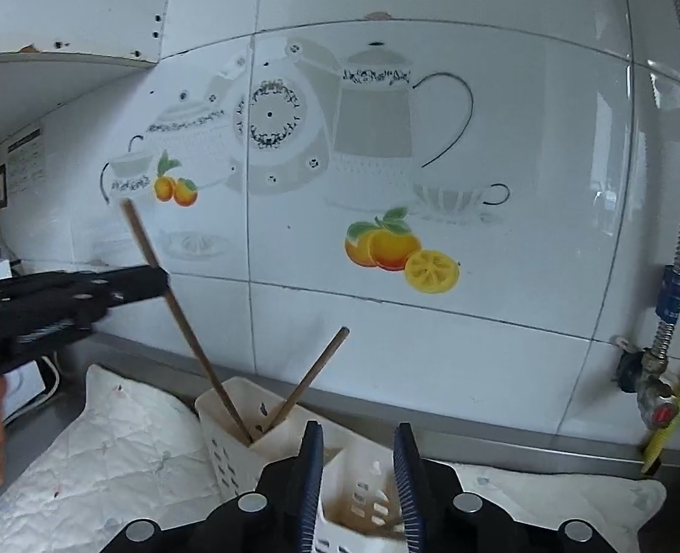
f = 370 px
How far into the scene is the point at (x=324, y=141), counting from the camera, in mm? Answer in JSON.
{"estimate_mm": 306}

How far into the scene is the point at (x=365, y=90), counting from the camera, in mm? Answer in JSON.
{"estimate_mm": 282}

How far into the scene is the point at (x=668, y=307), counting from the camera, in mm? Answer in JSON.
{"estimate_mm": 209}

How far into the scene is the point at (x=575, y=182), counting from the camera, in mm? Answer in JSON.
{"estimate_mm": 247}

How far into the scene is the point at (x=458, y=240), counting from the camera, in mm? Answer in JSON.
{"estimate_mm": 293}

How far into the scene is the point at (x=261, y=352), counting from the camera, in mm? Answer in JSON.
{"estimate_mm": 390}

